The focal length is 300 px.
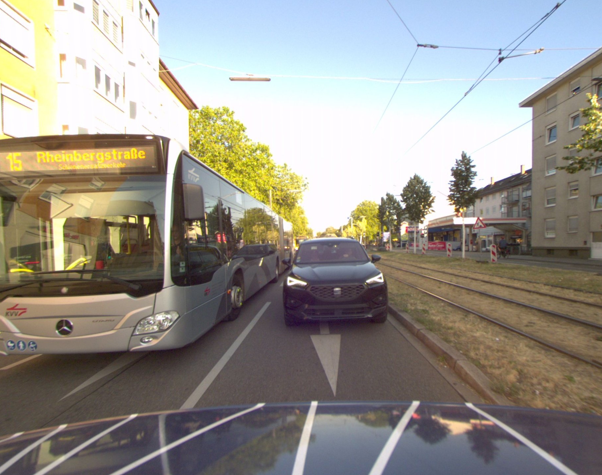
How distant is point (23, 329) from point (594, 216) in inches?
1196

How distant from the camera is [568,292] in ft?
27.0

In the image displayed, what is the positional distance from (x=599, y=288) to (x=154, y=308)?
11.5 meters

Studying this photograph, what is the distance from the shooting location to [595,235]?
21.4 m

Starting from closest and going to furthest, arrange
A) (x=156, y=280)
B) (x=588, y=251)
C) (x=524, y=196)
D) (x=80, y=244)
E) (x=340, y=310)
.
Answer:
(x=156, y=280)
(x=340, y=310)
(x=80, y=244)
(x=588, y=251)
(x=524, y=196)

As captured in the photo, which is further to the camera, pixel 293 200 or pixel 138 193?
pixel 293 200

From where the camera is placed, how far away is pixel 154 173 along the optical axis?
3622 mm

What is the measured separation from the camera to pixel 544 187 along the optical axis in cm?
2581

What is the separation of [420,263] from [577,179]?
15247 mm

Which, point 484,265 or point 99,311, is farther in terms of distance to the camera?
point 484,265

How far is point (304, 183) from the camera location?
174 feet

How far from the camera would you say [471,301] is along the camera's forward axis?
285 inches

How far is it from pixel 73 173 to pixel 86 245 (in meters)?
2.13

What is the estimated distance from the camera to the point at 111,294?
135 inches

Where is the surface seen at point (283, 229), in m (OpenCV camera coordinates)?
(-0.84, -0.34, 14.66)

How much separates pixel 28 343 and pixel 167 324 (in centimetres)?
152

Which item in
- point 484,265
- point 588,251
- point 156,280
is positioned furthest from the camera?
point 588,251

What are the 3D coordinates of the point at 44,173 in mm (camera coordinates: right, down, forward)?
(-3047, -753, 3767)

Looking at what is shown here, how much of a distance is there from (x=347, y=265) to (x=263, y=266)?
3.79 meters

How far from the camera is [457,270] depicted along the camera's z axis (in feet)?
48.4

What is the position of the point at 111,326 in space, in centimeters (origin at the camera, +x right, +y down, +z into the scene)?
(-210, 100, 340)

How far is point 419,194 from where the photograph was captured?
2912 centimetres

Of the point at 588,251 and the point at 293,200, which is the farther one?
the point at 293,200
